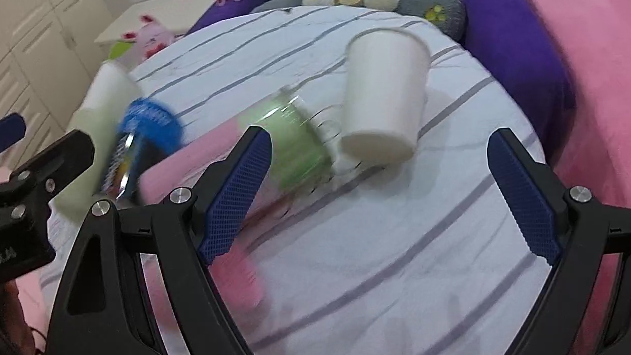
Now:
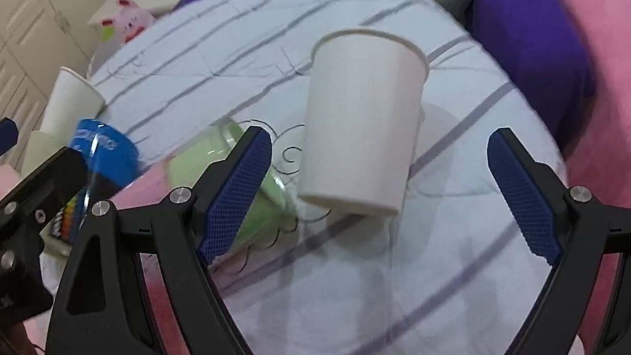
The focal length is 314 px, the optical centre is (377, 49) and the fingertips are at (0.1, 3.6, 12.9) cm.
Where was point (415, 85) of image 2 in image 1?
[423, 74]
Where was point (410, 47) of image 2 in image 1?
[421, 44]
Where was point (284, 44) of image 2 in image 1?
[313, 52]
